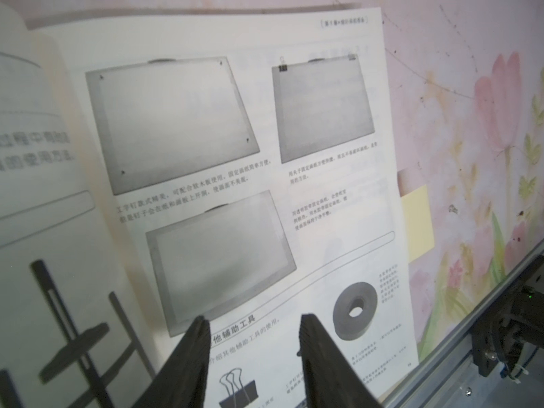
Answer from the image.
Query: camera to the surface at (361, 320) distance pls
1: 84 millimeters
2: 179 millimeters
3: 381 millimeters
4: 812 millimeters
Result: 2: 179 millimeters
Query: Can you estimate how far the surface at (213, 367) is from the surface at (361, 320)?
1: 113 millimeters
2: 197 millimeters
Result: 1: 113 millimeters
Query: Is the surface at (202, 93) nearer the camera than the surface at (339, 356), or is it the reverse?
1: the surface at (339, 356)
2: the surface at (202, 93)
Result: 1: the surface at (339, 356)
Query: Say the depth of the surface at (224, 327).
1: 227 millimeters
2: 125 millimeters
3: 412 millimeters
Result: 2: 125 millimeters
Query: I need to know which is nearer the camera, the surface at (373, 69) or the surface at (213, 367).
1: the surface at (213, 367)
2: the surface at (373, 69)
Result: 1: the surface at (213, 367)
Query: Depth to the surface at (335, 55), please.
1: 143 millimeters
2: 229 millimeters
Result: 1: 143 millimeters
